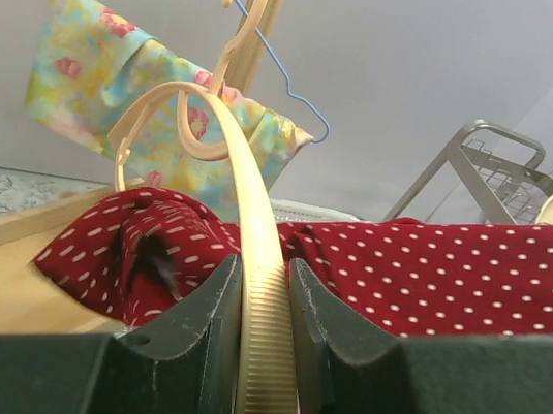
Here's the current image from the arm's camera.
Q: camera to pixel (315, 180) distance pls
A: 992 millimetres
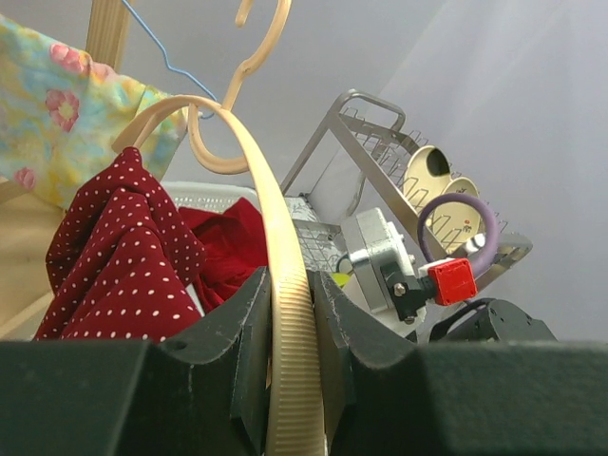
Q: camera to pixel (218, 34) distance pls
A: 693 millimetres
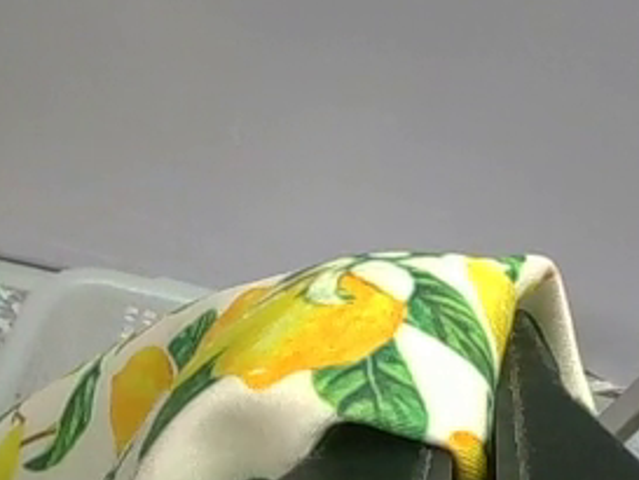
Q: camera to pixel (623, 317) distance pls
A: 722 millimetres
